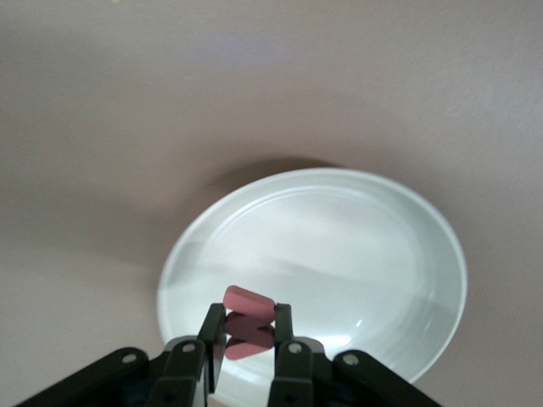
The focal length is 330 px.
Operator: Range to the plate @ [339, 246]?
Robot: 219 mm
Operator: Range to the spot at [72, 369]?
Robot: 257 mm
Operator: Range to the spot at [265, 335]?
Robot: 151 mm
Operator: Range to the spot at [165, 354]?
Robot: 120 mm
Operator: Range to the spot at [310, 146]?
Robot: 198 mm
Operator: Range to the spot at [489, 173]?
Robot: 209 mm
